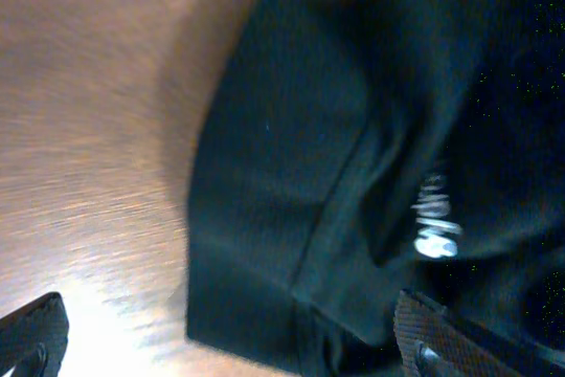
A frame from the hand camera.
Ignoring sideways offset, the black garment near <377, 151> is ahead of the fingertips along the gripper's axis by eight centimetres.
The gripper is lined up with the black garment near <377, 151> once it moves seven centimetres to the right and two centimetres up.
